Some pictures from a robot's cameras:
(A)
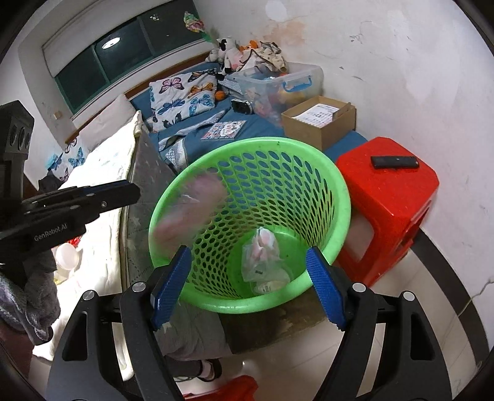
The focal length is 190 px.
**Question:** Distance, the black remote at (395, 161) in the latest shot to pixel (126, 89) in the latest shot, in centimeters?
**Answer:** 259.4 cm

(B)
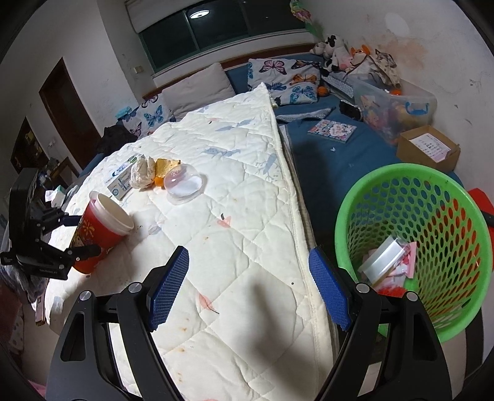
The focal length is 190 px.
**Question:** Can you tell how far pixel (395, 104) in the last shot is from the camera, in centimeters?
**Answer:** 52.2 cm

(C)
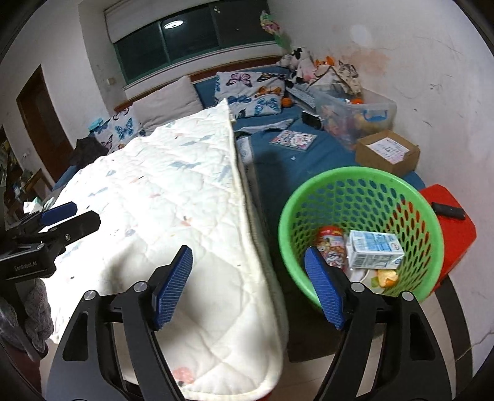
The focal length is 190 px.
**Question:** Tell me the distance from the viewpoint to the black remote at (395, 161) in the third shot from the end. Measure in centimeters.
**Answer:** 40.1 cm

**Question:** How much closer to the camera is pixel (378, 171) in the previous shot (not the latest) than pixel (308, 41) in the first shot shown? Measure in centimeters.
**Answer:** 39.0 cm

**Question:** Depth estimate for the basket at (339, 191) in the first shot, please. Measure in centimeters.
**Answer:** 20.2 cm

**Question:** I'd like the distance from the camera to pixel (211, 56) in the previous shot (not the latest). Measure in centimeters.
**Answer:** 178.5 cm

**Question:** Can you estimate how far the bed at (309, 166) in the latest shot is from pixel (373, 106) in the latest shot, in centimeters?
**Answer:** 42.0 cm

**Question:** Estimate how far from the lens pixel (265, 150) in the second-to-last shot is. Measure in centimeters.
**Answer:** 29.4 cm

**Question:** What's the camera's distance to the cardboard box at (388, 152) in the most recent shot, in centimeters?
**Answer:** 65.1 cm

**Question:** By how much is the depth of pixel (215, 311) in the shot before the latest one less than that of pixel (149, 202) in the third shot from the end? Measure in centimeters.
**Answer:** 20.2 cm

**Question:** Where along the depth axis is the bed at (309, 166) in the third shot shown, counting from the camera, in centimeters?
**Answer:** 77.8 cm

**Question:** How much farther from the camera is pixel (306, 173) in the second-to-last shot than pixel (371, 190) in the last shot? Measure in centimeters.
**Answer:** 37.2 cm

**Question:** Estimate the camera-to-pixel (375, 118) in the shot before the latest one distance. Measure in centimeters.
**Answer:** 69.4 cm

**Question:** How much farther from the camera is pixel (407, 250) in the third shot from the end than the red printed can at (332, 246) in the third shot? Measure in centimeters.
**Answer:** 27.1 cm

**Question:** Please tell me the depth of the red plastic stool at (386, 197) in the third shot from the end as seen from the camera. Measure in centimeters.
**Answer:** 36.7 cm

